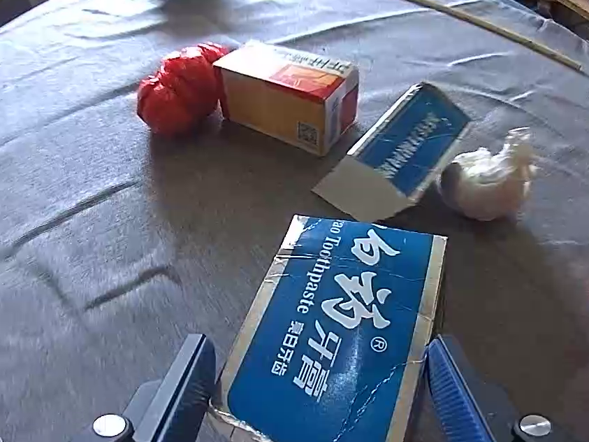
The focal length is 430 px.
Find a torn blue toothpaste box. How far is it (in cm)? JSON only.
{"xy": [339, 333], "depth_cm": 12.2}
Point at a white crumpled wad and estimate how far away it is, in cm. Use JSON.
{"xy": [490, 186], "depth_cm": 21.8}
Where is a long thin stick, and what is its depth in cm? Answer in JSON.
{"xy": [423, 2], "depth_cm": 47.2}
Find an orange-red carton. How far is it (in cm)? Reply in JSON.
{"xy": [291, 95], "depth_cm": 24.1}
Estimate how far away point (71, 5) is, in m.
0.46
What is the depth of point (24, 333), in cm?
17.7
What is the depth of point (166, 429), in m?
0.08
